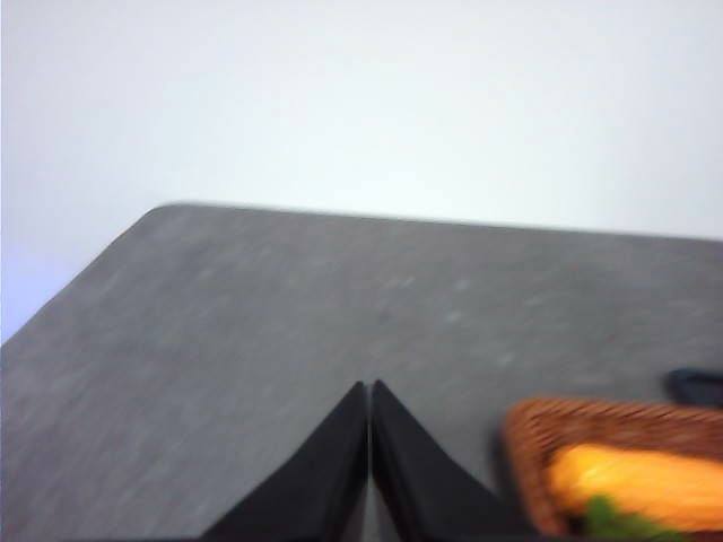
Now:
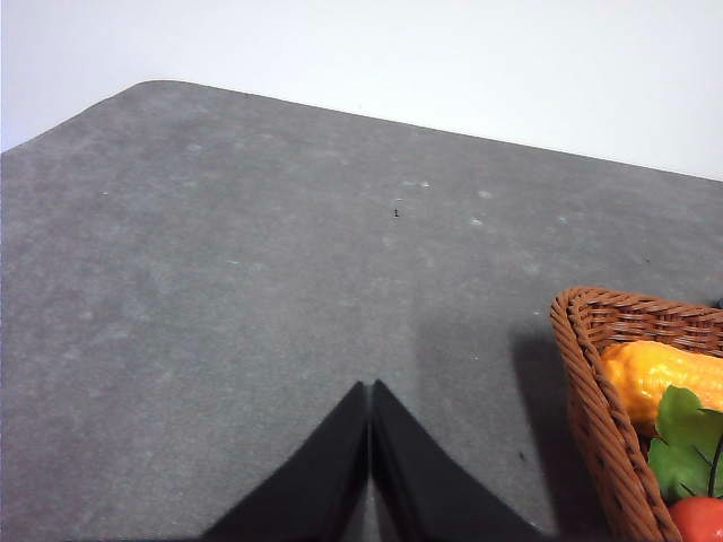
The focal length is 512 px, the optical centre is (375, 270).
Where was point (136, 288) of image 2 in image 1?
[167, 427]
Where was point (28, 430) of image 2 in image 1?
out of view
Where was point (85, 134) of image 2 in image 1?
[110, 275]
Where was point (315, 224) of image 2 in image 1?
[313, 339]
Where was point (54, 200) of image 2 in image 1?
[92, 348]
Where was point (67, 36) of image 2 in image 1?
[84, 175]
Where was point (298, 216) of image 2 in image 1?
[298, 333]
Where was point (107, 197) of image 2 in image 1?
[135, 338]
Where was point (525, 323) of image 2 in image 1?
[498, 418]
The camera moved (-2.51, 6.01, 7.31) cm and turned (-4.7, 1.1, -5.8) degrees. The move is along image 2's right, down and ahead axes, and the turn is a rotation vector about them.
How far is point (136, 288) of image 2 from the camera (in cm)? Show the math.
Match in image 1: (167, 427)
Lens distortion: small
Corrected for the turn = (167, 427) rotated by (4.7, -1.1, 5.8) degrees = (147, 361)
Parallax in y = 361 - 288 = 73 px
Pixels from centre = 361 - 270 = 91 px
Depth = (focal length · move down - pixels from centre · move ahead) / parallax = (512 · 6.01 - 91 · 7.31) / 73 = (3077.12 - 665.21) / 73 = 2411.91 / 73 = 33.0 cm
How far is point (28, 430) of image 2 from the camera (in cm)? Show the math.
Match in image 1: out of view, so can't triangulate
Depth ≈ 23.4 cm
